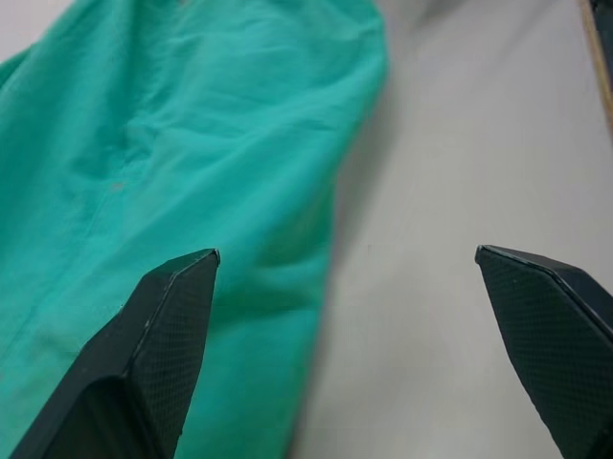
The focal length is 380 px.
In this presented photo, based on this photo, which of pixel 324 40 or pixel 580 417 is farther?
pixel 324 40

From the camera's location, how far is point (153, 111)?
197 millimetres

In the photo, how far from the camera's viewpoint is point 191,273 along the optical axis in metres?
0.080

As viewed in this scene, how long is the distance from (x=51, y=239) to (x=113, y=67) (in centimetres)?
9.6

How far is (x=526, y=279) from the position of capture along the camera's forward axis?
7.9cm

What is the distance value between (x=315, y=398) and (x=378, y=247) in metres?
0.068

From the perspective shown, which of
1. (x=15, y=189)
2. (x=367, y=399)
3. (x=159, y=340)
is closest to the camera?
(x=159, y=340)

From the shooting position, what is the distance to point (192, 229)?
140 millimetres

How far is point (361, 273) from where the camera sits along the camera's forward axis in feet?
0.536

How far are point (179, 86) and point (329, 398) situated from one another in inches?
6.64

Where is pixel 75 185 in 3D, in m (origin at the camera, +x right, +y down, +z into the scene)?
(-0.113, -0.021, 0.183)

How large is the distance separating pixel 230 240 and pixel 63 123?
0.131 metres

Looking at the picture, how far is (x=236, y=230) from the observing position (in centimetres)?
13.1

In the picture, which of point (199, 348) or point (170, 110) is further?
point (170, 110)

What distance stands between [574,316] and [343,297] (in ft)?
0.324

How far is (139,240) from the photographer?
0.483ft

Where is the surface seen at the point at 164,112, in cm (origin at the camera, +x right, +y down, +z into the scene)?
(-7.3, -6.0, 19.4)

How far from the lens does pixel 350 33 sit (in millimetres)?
191

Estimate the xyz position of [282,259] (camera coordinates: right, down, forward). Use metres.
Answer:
(-0.009, 0.011, 0.133)

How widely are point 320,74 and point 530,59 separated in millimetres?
122

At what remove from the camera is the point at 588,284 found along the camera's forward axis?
0.069 meters

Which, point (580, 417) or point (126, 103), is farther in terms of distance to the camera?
point (126, 103)

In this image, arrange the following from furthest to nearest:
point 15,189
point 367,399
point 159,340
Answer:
point 15,189, point 367,399, point 159,340
